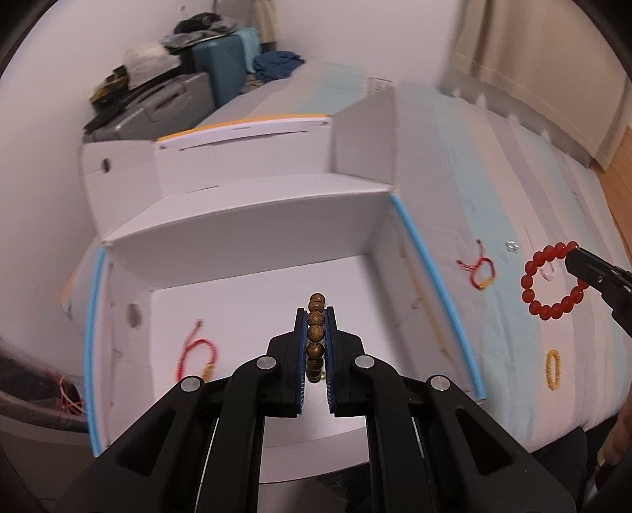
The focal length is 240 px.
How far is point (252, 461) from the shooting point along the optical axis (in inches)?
1.55

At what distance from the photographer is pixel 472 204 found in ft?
1.431

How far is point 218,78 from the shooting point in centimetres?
66.5

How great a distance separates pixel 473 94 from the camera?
80.9 cm

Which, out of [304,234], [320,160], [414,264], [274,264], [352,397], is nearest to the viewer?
[352,397]

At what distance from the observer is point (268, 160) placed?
41.8cm

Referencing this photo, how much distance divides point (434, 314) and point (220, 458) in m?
0.208

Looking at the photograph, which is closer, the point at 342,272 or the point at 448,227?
the point at 342,272

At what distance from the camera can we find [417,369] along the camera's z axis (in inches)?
9.57

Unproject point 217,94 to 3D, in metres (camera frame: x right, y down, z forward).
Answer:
(-0.368, -0.627, 0.714)

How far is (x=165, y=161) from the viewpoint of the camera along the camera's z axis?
366 mm

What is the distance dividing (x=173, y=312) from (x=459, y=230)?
1.592 ft

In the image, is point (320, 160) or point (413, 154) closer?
point (320, 160)

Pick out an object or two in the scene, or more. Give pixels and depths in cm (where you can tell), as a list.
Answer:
- striped bed (494, 189): 48.7 cm
- red bead bracelet (531, 272)
- brown wooden bead bracelet (316, 334)
- open white box (253, 220): 24.1 cm

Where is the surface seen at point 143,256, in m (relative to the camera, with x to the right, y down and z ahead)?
(-0.201, -0.003, 0.235)

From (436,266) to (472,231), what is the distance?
5.49 inches

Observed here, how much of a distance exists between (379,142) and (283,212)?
0.475ft

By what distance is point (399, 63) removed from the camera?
0.818m
